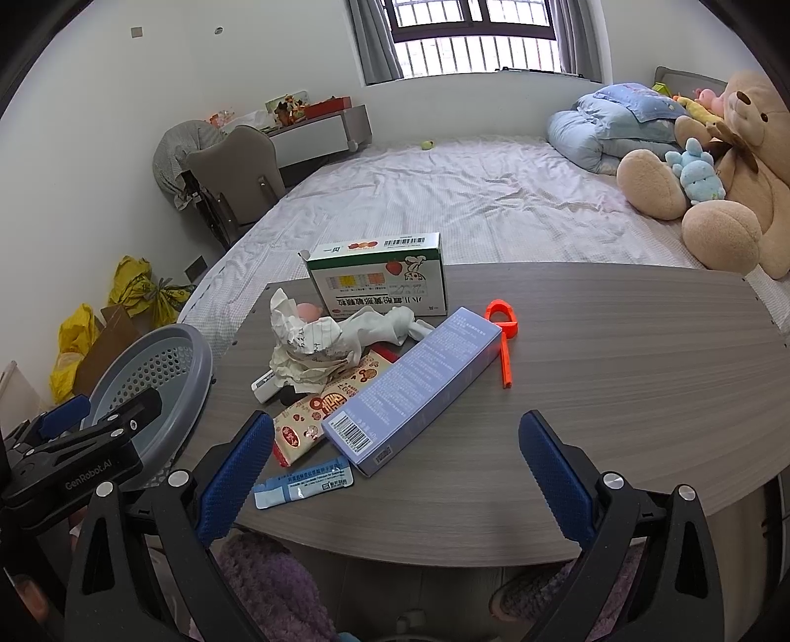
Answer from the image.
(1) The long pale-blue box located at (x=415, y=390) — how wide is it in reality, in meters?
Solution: The true width of the long pale-blue box located at (x=415, y=390) is 0.051 meters.
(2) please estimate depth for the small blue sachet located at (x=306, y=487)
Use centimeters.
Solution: Seen from the camera, the small blue sachet located at (x=306, y=487) lies at a depth of 19.9 centimeters.
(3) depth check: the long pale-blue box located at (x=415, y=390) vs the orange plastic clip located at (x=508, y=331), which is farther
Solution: Out of the long pale-blue box located at (x=415, y=390) and the orange plastic clip located at (x=508, y=331), the one further from the camera is the orange plastic clip.
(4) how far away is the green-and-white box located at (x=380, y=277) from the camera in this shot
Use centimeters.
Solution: The green-and-white box located at (x=380, y=277) lies at roughly 27.8 centimeters from the camera.
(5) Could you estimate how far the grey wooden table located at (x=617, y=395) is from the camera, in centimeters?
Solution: From the lens, the grey wooden table located at (x=617, y=395) is about 19.9 centimeters away.
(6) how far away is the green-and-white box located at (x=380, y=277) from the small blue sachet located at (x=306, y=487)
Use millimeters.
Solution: The actual distance between the small blue sachet located at (x=306, y=487) and the green-and-white box located at (x=380, y=277) is close to 192 millimeters.
